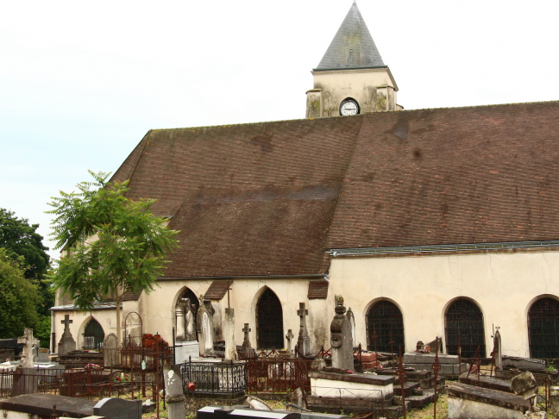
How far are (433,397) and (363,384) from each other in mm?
2076

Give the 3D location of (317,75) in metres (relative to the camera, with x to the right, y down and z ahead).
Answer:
(2.03, -7.24, 37.67)

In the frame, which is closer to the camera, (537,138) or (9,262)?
(537,138)

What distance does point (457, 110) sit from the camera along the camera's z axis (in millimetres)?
28274

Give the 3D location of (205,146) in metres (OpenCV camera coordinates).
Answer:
(-3.25, -2.75, 30.77)

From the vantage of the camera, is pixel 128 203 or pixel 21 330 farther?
pixel 21 330

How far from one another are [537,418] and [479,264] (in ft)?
38.1

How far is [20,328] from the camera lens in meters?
35.3

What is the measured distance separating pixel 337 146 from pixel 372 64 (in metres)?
10.6

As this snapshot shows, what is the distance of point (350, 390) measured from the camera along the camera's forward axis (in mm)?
14182

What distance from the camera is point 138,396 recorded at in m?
16.5

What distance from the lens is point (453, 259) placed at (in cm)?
2243

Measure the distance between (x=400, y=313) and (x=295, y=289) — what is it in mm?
3625

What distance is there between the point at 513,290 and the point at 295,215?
8349 millimetres

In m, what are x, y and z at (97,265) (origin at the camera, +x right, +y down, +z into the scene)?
(-5.99, 1.83, 22.98)

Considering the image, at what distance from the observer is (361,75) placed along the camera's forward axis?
37.2 metres

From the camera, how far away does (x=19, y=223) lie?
49904 millimetres

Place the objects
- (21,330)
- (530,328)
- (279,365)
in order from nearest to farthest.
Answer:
(279,365)
(530,328)
(21,330)

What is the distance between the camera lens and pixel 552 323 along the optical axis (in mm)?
21449

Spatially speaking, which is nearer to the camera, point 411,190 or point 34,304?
point 411,190

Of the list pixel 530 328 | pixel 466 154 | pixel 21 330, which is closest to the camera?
pixel 530 328

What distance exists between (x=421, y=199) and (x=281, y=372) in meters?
10.3

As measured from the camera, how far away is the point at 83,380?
1747 cm
